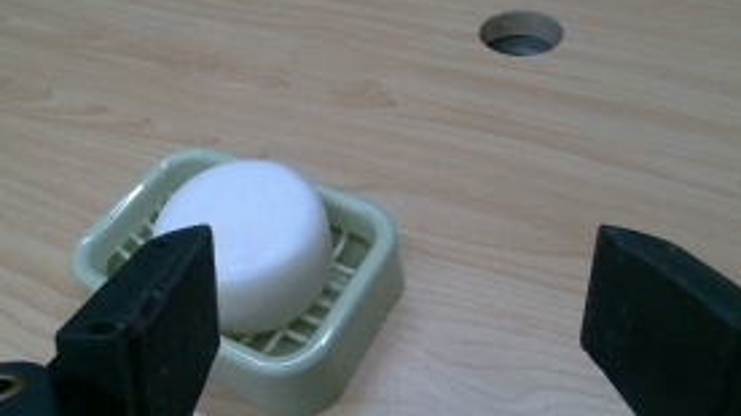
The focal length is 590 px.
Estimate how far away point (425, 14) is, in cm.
38.2
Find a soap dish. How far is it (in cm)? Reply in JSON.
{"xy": [285, 369], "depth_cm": 19.4}
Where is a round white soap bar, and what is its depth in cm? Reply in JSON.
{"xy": [248, 197], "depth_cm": 21.7}
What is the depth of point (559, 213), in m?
0.264
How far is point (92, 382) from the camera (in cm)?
6.8
